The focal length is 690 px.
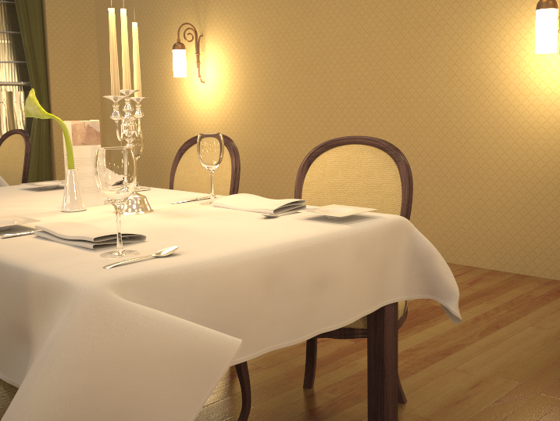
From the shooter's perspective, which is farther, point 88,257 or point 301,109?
point 301,109

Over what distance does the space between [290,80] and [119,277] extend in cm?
431

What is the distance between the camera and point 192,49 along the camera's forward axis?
6227mm

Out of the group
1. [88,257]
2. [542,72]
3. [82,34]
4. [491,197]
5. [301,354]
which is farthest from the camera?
[82,34]

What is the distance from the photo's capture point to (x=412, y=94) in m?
4.67

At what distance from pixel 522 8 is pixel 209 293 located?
337 cm

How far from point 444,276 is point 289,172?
3.67 m

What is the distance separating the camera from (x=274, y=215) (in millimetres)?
1929

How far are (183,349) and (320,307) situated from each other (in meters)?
0.52

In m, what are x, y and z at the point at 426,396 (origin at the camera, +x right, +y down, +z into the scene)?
(0.54, 0.68, 2.54)

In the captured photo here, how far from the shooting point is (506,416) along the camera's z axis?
7.75 feet

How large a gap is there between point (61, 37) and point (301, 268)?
6135mm

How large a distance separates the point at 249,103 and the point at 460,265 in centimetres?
229

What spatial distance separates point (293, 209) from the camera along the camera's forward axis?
208 centimetres

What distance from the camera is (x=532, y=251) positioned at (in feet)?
13.8

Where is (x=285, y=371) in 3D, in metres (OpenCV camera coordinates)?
(0.02, 0.65, 2.82)

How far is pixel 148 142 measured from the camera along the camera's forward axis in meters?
6.86

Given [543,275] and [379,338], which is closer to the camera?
[379,338]

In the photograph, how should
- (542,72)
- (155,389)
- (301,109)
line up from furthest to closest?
(301,109) > (542,72) > (155,389)

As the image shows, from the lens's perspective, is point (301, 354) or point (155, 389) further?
point (301, 354)

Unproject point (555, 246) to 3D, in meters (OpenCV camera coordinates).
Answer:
(1.65, 0.21, 4.11)

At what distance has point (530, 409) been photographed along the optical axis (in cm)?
241

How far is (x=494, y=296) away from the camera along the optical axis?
3820 mm
